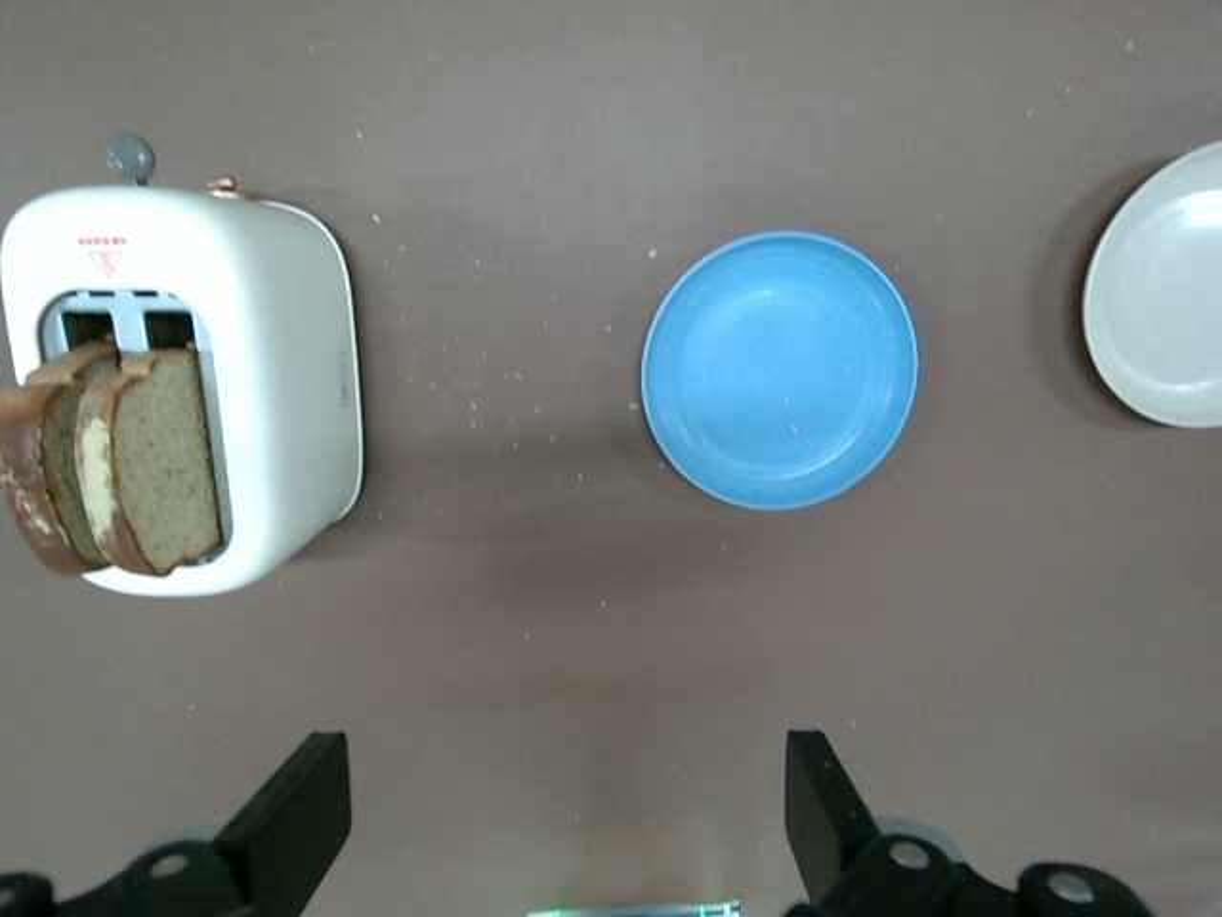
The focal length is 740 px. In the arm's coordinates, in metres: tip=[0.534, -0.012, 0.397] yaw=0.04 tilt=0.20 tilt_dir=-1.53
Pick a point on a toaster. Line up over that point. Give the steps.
Toaster: at (218, 272)
Going straight down, the gripper lands at: (602, 398)
Offset right in the picture ≈ -0.190 m
Offset up in the picture ≈ 0.100 m
Picture right, in the arm's axes = (cos(yaw), sin(yaw)) = (cos(0.04), sin(0.04)) = (0.999, 0.040)
Picture up, in the arm's axes = (-sin(yaw), cos(yaw)) = (-0.040, 0.999)
Move = offset right × picture right + offset up × picture up = -0.190 × (0.999, 0.040) + 0.100 × (-0.040, 0.999) = (-0.194, 0.092) m
Goal = tip + move = (0.534, -0.012) + (-0.194, 0.092) = (0.340, 0.080) m
Length of the move = √((-0.194)² + 0.092²) = 0.215 m
Lined up to begin with (within 0.02 m)? 0.215 ≥ 0.02, so no
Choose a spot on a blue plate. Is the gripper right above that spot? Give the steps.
Blue plate: at (778, 371)
Going straight down, the gripper lands at: (602, 398)
Offset right in the picture ≈ 0.130 m
Offset up in the picture ≈ 0.019 m
Picture right, in the arm's axes = (cos(yaw), sin(yaw)) = (cos(0.04), sin(0.04)) = (0.999, 0.040)
Picture up, in the arm's axes = (-sin(yaw), cos(yaw)) = (-0.040, 0.999)
Move = offset right × picture right + offset up × picture up = 0.130 × (0.999, 0.040) + 0.019 × (-0.040, 0.999) = (0.129, 0.024) m
Goal = tip + move = (0.534, -0.012) + (0.129, 0.024) = (0.663, 0.012) m
Length of the move = √(0.129² + 0.024²) = 0.131 m
Lined up (within 0.02 m)? 0.131 ≥ 0.02, so no
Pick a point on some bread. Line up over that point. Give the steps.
Bread: at (142, 421)
Going straight down, the gripper lands at: (602, 398)
Offset right in the picture ≈ -0.214 m
Offset up in the picture ≈ 0.034 m (as if seen from straight overhead; perspective puts the point's pixel below the landing spot)
Picture right, in the arm's axes = (cos(yaw), sin(yaw)) = (cos(0.04), sin(0.04)) = (0.999, 0.040)
Picture up, in the arm's axes = (-sin(yaw), cos(yaw)) = (-0.040, 0.999)
Move = offset right × picture right + offset up × picture up = -0.214 × (0.999, 0.040) + 0.034 × (-0.040, 0.999) = (-0.215, 0.025) m
Goal = tip + move = (0.534, -0.012) + (-0.215, 0.025) = (0.319, 0.013) m
Length of the move = √((-0.215)² + 0.025²) = 0.216 m
Lined up to begin with (within 0.02 m)? 0.216 ≥ 0.02, so no
